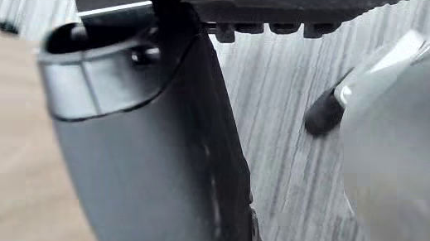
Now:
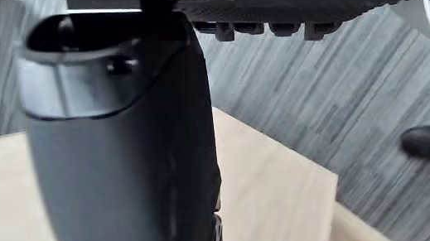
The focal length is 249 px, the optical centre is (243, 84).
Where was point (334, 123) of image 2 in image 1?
[333, 227]
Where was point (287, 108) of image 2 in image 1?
[281, 217]
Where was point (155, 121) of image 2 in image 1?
on the gripper
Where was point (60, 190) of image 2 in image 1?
moved
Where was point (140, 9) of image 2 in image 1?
moved
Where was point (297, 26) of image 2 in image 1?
on the gripper
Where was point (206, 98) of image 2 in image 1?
on the gripper
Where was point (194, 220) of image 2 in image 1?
on the gripper
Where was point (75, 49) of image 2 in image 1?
on the gripper
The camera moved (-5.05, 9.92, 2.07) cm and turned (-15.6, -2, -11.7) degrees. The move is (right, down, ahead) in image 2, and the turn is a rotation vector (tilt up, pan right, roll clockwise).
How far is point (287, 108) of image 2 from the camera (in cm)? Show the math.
Same point in image 1: (281, 217)
Lens distortion: small
With the camera's turn undone = (281, 217) rotated by (15.6, 2, 11.7) degrees = (267, 145)
Shift in y = 145 − 108 = 37 px
Pixels from centre = 145 − 84 = 61 px
Depth = (focal length × move down − pixels from centre × move ahead) ÷ shift = (249 × 9.92 − 61 × 2.07) ÷ 37 = (2470.08 − 126.27) ÷ 37 = 2343.81 ÷ 37 = 63.3 cm
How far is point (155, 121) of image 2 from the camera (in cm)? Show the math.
Same point in image 1: it moves with the camera, so can't triangulate
Depth by eye ≈ 5.2 cm
